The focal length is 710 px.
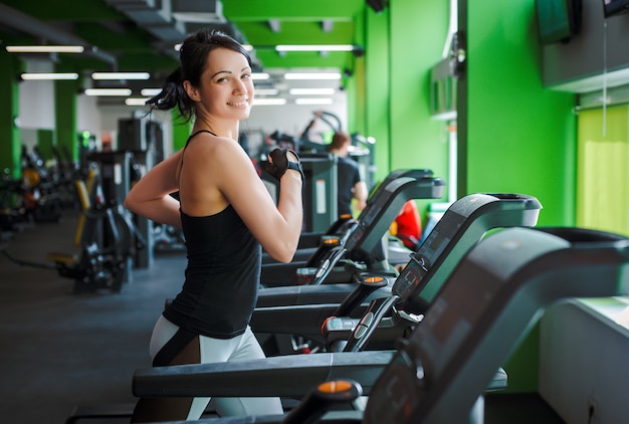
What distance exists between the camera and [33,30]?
1188 centimetres

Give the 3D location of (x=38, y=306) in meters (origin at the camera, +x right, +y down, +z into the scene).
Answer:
(-2.53, 0.87, 6.50)

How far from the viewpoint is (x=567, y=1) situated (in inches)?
129

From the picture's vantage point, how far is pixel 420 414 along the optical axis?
40.1 inches

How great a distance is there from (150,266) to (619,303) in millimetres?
6449

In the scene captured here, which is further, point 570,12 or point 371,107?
point 371,107

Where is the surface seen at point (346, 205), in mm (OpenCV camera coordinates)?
(269, -56, 6027)

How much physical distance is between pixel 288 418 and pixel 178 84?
1.14m

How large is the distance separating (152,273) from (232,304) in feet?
21.5

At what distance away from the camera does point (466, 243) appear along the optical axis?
6.34 feet

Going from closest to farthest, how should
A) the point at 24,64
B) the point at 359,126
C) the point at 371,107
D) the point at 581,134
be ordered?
the point at 581,134, the point at 371,107, the point at 359,126, the point at 24,64

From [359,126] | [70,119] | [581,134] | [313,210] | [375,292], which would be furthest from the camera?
[70,119]

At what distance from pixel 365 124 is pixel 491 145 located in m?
6.24

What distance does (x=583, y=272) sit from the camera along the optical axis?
3.23 ft

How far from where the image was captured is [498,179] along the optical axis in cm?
386

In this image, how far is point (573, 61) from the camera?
3.39m

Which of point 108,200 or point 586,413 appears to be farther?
point 108,200

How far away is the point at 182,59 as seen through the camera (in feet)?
6.63

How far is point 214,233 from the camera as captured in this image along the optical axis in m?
1.84

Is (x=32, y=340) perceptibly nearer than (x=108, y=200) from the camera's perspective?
Yes

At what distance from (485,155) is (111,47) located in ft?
37.4

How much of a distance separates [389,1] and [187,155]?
6.49m

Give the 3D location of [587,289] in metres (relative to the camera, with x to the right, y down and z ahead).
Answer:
(0.38, 0.11, 1.00)
